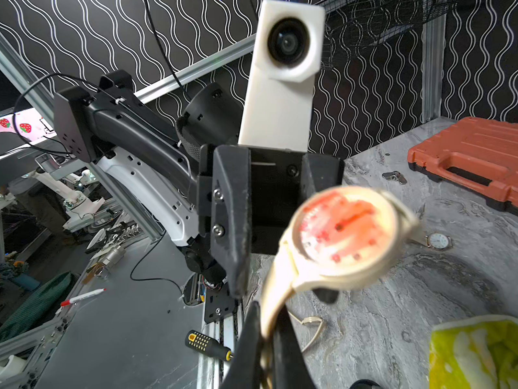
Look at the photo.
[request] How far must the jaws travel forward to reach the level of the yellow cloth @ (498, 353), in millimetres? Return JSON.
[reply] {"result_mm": 93}
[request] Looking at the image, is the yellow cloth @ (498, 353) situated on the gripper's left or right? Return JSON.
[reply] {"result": "right"}
